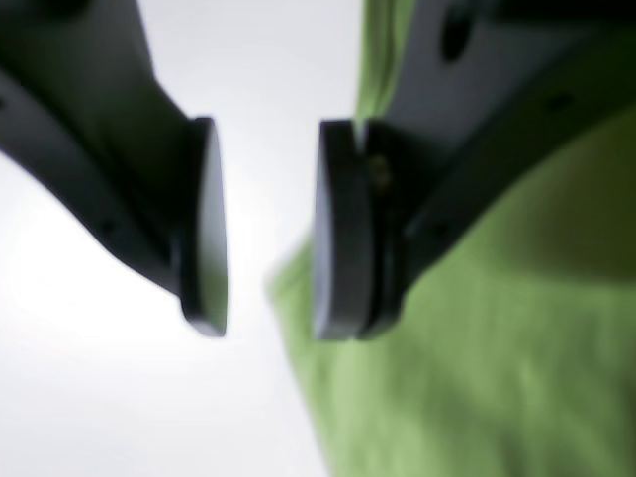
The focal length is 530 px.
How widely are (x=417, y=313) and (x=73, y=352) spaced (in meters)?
0.142

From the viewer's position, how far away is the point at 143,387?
19.8 centimetres

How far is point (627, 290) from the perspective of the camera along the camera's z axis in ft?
0.455

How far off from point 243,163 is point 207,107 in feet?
0.079

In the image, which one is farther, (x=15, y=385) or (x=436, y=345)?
(x=15, y=385)

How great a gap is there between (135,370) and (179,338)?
0.083 ft

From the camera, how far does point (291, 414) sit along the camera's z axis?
0.588ft

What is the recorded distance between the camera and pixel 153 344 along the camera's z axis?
19.5 cm

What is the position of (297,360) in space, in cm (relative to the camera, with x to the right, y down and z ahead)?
(-0.7, 4.0, 17.3)

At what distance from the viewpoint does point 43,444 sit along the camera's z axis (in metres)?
0.217

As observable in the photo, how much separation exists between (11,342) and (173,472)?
0.301 feet

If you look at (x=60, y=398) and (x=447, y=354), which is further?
(x=60, y=398)

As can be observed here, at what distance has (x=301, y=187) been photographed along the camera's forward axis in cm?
17.2

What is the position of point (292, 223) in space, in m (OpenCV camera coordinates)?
(-0.008, -0.005, 0.173)

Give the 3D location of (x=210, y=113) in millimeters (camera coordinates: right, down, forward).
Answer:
(-37, -43, 180)

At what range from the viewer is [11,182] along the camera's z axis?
21.2 cm

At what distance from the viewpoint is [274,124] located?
17.3 centimetres

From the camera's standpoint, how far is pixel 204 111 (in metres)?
0.181

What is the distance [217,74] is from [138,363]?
0.365 feet

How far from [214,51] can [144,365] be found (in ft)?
0.386
